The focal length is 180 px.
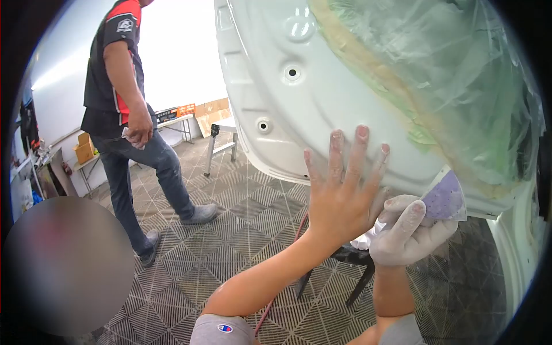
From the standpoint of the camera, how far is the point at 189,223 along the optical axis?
103.8cm

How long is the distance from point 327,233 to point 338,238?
0.018 m

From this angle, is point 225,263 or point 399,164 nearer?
point 399,164

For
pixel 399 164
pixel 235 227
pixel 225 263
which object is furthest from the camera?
pixel 235 227

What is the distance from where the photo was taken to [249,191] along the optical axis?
141.6cm

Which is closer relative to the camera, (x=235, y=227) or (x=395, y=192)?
(x=395, y=192)

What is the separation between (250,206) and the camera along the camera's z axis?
126.1cm

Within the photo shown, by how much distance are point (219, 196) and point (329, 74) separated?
4.351 feet

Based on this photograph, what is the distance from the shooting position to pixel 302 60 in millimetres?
161

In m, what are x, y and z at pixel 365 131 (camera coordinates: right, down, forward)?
(0.089, -0.049, 0.172)

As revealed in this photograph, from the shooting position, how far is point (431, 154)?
16.2 cm

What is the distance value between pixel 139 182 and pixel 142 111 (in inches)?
66.17

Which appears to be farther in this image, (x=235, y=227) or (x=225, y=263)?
(x=235, y=227)

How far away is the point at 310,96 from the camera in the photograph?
18.3cm

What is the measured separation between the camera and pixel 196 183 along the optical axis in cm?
149.9

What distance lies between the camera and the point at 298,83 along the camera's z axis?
17.8 centimetres

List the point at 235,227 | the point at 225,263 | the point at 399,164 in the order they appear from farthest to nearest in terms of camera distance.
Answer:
the point at 235,227 > the point at 225,263 > the point at 399,164

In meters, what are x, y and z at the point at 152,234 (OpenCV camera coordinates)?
(-0.842, 0.374, 0.858)

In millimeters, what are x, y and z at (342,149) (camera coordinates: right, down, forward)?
(69, -32, 195)

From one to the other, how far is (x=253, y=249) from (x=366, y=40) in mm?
1001

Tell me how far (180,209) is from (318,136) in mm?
992

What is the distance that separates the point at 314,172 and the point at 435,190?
14.7cm

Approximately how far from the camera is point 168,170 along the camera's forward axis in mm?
726
